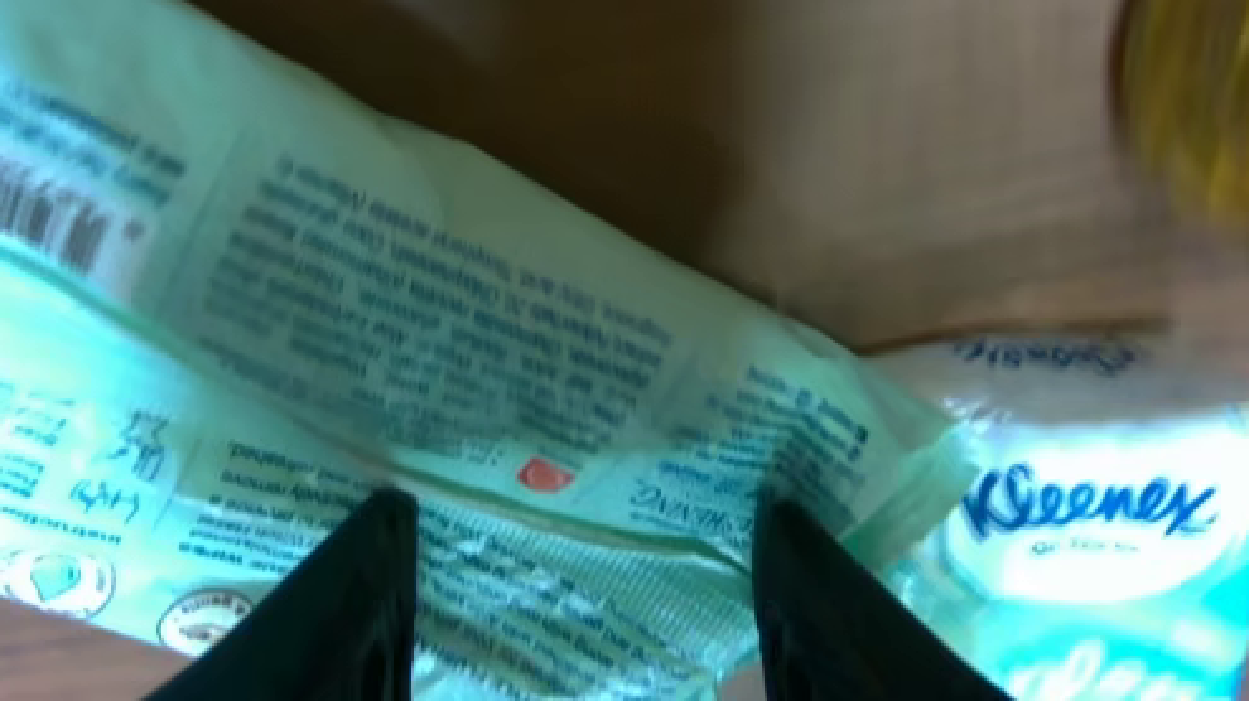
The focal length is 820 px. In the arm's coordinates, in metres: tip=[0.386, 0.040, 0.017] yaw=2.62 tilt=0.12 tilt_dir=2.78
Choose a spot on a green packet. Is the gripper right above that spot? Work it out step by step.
Green packet: at (203, 306)
Spot straight below the gripper: (606, 543)
Gap right in the image ≈ -0.039 m
Gap up in the image ≈ 0.032 m
Image right, in the arm's axes = (cos(yaw), sin(yaw)) = (cos(2.62), sin(2.62)) = (-0.867, 0.498)
Image up, in the arm's axes = (-sin(yaw), cos(yaw)) = (-0.498, -0.867)
Move = gap right × image right + gap up × image up = -0.039 × (-0.867, 0.498) + 0.032 × (-0.498, -0.867) = (0.018, -0.047) m
New position = tip + move = (0.386, 0.040) + (0.018, -0.047) = (0.404, -0.007) m
Length of the move = √(0.018² + (-0.047)²) = 0.050 m
Lined up (within 0.02 m)? 0.050 ≥ 0.02, so no
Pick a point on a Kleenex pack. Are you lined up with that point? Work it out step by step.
Kleenex pack: at (1088, 573)
Spot straight below the gripper: (606, 543)
Gap right in the image ≈ 0.059 m
Gap up in the image ≈ -0.006 m
Image right, in the arm's axes = (cos(yaw), sin(yaw)) = (cos(2.62), sin(2.62)) = (-0.867, 0.498)
Image up, in the arm's axes = (-sin(yaw), cos(yaw)) = (-0.498, -0.867)
Move = gap right × image right + gap up × image up = 0.059 × (-0.867, 0.498) + (-0.006) × (-0.498, -0.867) = (-0.048, 0.035) m
New position = tip + move = (0.386, 0.040) + (-0.048, 0.035) = (0.338, 0.075) m
Length of the move = √((-0.048)² + 0.035²) = 0.059 m
Lined up (within 0.02 m)? 0.059 ≥ 0.02, so no
